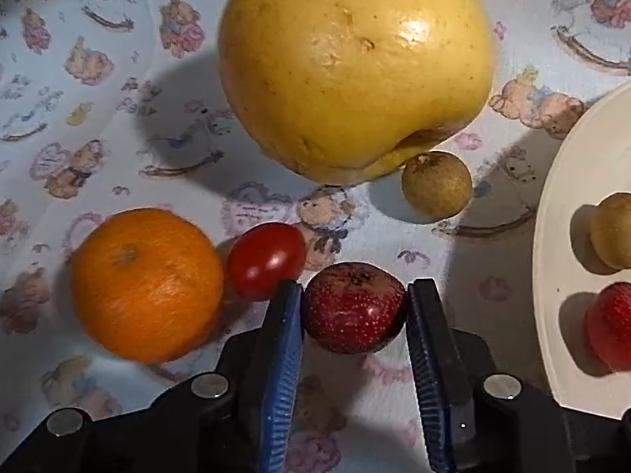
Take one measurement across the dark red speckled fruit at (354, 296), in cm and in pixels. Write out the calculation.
Physical size ≈ 2.3 cm
Edges: (354, 262), (354, 354)
Size in pixels = 354 - 262 = 92 px
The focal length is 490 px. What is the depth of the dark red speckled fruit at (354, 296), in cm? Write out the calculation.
Depth = focal length · physical size / size in pixels = 490 · 2.3 / 92 = 12.2 cm
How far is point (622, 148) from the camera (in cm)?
15.8
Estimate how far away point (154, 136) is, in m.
0.222
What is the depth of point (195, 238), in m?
0.143
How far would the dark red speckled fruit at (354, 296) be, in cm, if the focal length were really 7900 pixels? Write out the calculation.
Depth = focal length · physical size / size in pixels = 7900 · 2.3 / 92 = 197.5 cm
